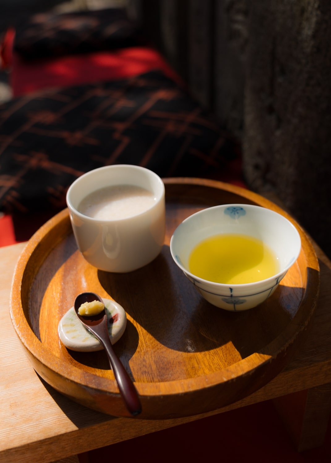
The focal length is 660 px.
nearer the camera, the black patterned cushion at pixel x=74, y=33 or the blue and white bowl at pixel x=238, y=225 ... blue and white bowl
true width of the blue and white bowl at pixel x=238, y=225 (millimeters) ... 115
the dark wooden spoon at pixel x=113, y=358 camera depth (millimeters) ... 515
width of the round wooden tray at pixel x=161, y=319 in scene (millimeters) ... 255
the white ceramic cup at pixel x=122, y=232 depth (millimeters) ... 579
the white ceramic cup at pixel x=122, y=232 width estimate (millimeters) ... 84
